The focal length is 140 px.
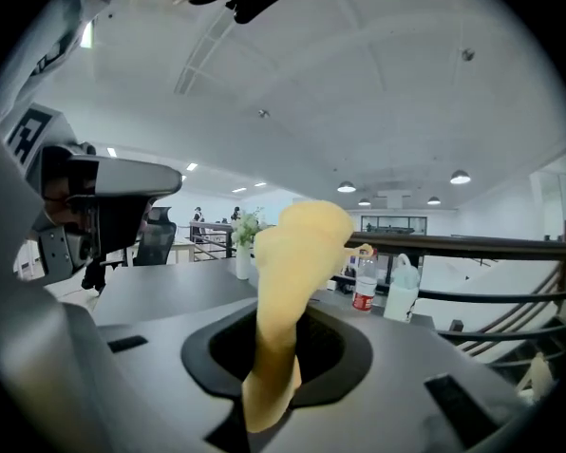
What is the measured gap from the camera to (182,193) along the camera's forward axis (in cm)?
584.6

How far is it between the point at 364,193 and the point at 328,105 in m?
4.355

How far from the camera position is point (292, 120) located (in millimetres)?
2873

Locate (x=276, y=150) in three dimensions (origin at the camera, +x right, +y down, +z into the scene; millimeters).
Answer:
(-155, -1982, 3501)

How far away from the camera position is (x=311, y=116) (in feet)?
8.847

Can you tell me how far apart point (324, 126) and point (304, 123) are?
0.477 metres

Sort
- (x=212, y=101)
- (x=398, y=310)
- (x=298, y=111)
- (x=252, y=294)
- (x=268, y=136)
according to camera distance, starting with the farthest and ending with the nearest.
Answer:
(x=268, y=136), (x=298, y=111), (x=212, y=101), (x=252, y=294), (x=398, y=310)

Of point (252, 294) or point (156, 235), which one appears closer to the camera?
point (252, 294)

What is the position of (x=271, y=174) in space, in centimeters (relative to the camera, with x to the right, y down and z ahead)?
(-31.4, -140.0, 372.0)

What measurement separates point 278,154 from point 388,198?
4.444m

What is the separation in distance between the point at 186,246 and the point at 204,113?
8.401 ft

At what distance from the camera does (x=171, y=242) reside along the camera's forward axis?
1053mm

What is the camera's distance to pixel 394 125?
235.0cm

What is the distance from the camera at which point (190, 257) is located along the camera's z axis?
1.575 m

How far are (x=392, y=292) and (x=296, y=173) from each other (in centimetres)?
430.6

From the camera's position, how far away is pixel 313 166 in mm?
4538

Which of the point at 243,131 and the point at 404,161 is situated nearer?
the point at 243,131

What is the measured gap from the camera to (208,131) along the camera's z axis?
2.382 m

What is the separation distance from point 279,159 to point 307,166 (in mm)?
1125

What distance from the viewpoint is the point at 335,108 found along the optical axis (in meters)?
2.376

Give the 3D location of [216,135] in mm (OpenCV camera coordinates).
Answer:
(-1364, -1878, 2508)

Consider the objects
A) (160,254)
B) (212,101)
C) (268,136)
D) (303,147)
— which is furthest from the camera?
(303,147)

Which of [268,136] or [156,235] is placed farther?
[268,136]
